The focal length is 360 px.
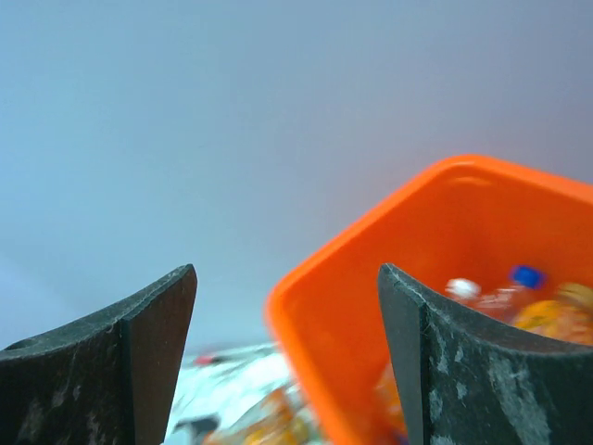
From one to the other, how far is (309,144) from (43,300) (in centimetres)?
71.9

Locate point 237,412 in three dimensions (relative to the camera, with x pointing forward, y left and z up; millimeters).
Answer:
(769, 132, -398)

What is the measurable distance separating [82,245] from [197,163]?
0.35 m

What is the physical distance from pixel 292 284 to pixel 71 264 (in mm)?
603

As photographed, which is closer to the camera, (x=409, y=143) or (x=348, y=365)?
(x=348, y=365)

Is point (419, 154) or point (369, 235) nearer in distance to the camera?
point (369, 235)

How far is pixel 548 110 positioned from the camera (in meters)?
0.44

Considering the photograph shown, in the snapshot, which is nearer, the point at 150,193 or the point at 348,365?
the point at 348,365

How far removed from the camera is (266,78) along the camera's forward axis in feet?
1.49

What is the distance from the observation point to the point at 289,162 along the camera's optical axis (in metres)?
0.53

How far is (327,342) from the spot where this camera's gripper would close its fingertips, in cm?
29.7

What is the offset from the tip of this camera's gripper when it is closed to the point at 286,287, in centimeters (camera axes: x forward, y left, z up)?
(24.8, 0.8, -4.9)

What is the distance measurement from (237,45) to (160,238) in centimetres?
39.3

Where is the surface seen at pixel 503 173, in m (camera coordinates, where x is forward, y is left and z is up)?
(0.378, -0.214, 0.054)

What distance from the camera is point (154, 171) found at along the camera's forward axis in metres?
0.57

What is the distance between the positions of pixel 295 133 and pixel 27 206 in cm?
52.9

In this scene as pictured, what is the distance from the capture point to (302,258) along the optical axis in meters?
0.67

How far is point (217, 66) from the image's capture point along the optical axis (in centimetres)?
44.9

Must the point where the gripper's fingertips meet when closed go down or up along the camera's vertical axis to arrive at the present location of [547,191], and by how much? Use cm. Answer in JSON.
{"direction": "up", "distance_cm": 5.1}

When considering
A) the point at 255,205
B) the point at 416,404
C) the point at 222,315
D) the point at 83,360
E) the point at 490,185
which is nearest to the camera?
the point at 83,360

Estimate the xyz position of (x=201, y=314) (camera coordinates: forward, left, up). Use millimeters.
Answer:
(829, 224, -205)

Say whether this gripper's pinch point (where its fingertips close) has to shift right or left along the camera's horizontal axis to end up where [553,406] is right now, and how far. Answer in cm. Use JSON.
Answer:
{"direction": "right", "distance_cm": 4.2}

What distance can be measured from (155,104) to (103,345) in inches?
18.86

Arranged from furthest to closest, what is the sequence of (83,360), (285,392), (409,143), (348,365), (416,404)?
(285,392) → (409,143) → (348,365) → (416,404) → (83,360)

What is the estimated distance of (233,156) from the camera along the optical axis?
0.54 meters

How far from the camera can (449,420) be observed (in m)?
0.08

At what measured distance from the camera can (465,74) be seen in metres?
0.42
